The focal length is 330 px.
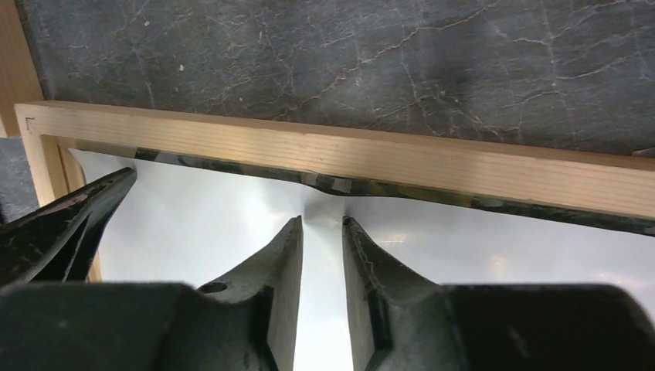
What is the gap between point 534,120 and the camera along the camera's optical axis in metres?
0.12

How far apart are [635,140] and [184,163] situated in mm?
187

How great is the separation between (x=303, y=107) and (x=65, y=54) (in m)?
0.14

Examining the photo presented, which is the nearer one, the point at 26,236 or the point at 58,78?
the point at 26,236

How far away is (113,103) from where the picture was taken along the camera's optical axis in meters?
0.18

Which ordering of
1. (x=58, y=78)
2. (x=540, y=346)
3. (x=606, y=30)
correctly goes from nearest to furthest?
1. (x=540, y=346)
2. (x=606, y=30)
3. (x=58, y=78)

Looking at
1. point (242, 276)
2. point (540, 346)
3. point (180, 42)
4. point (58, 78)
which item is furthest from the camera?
point (58, 78)

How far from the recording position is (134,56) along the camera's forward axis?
164 millimetres

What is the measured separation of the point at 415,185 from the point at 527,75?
0.06m

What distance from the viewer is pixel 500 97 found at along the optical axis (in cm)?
12.1

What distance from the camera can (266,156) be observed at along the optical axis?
0.14 metres

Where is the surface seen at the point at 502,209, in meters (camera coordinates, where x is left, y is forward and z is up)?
(-0.069, 0.129, -0.009)

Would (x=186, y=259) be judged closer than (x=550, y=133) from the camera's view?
No

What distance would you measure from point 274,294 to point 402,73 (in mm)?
97

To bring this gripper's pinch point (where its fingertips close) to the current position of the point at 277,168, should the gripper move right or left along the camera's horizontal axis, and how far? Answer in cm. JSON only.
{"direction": "left", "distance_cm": 2.0}

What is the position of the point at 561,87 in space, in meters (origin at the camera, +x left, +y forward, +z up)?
(-0.082, 0.115, 0.034)

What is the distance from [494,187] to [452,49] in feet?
0.17

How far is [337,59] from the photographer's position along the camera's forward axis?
0.14m

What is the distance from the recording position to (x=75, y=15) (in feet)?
0.55

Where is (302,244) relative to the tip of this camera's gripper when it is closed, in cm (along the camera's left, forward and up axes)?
(0.9, 0.2, -0.9)

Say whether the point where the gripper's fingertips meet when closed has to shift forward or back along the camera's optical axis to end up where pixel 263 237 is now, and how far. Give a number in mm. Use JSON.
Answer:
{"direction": "forward", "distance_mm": 23}

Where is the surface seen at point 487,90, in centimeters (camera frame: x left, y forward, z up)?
(-5.9, 12.2, 3.5)

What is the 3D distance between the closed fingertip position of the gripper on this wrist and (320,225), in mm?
9

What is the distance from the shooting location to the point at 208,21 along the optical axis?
0.15m

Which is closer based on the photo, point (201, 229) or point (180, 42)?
point (180, 42)

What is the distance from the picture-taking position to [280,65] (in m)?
0.14

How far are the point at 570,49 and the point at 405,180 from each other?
70 millimetres
